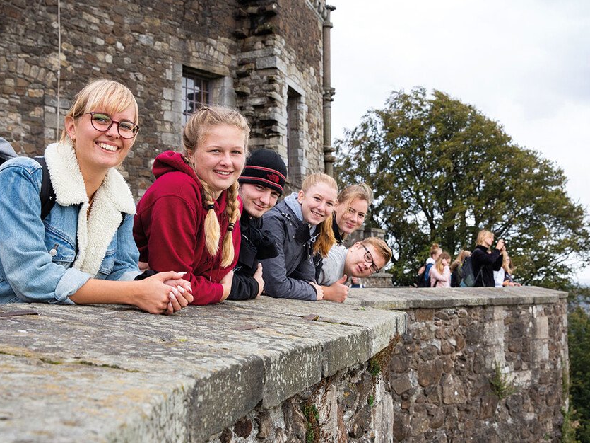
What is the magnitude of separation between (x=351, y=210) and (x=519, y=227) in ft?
72.6

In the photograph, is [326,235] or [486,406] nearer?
[326,235]

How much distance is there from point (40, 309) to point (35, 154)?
8.71 meters

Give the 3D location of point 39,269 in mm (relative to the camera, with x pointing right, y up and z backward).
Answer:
(-927, -173, -2310)

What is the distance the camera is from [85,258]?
8.48 ft

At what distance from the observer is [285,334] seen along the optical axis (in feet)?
7.60

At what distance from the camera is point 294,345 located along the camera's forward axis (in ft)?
6.73

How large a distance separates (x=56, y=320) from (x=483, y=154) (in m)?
25.5

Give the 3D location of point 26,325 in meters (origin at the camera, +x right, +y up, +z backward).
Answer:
(-0.78, -0.30, -1.85)

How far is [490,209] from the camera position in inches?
977

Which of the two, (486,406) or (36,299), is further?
(486,406)

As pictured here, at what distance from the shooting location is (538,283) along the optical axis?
81.3ft

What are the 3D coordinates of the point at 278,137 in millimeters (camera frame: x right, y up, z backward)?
(-335, 1748, -13054)

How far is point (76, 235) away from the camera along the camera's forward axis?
2.54 meters

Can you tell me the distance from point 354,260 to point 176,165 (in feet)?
8.20

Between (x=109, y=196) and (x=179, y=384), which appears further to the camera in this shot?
(x=109, y=196)

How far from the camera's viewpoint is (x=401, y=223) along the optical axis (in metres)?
25.6

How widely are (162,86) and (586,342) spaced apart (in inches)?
700

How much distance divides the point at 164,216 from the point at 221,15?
35.5 ft

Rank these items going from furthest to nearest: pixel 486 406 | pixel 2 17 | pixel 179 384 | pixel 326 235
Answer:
pixel 2 17 > pixel 486 406 > pixel 326 235 > pixel 179 384

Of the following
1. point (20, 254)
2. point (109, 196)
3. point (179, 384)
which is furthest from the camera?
point (109, 196)

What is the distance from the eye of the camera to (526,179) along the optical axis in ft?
84.0

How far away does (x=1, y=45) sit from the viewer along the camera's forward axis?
31.6 feet
